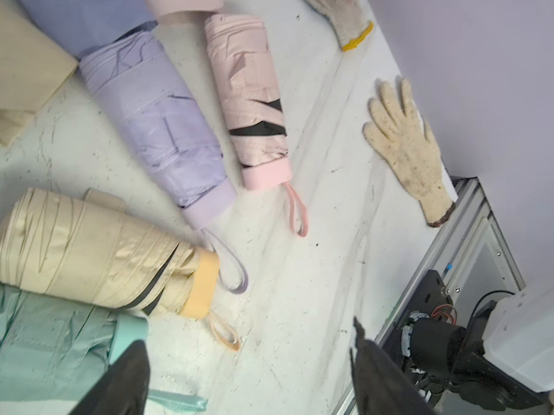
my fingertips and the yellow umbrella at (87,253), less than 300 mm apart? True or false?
true

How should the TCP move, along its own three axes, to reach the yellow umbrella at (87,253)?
113 mm to the left / 48 mm down / 105 mm forward

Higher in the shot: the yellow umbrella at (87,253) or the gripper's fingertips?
the yellow umbrella at (87,253)

